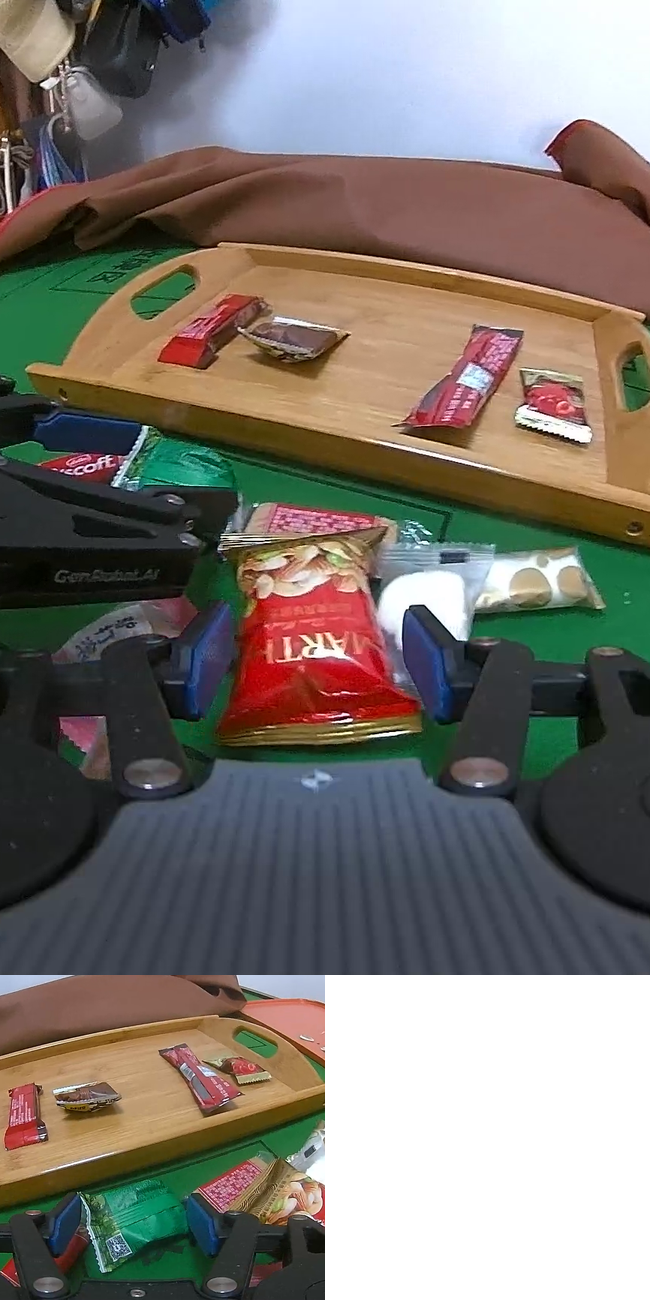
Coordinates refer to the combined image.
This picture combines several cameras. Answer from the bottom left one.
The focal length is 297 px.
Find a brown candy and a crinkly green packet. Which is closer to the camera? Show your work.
Brown candy: at (86, 1097), depth ≈ 24.6 cm
Crinkly green packet: at (135, 1222), depth ≈ 15.2 cm
Compare the depths: 15.2 < 24.6
Closer to the camera: crinkly green packet
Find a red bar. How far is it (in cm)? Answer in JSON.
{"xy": [25, 1117], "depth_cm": 23.9}
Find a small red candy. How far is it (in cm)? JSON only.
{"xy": [243, 1069], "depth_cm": 28.7}
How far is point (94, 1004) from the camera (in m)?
0.462
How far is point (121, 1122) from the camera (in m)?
0.251
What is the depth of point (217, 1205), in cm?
17.3
